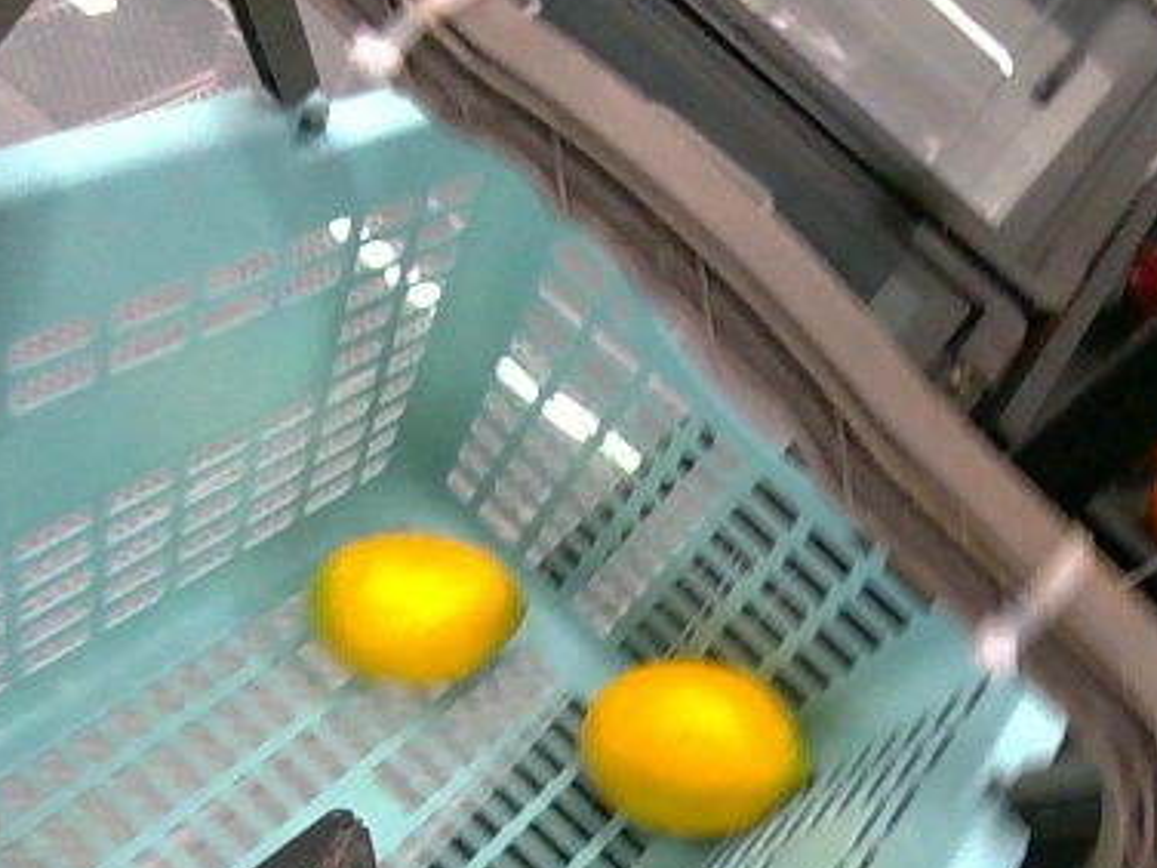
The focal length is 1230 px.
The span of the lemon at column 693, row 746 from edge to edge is 8cm.
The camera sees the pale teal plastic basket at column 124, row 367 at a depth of 34cm.
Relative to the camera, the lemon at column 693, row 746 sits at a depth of 46cm.
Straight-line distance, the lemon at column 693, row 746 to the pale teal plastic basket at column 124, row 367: 23cm.
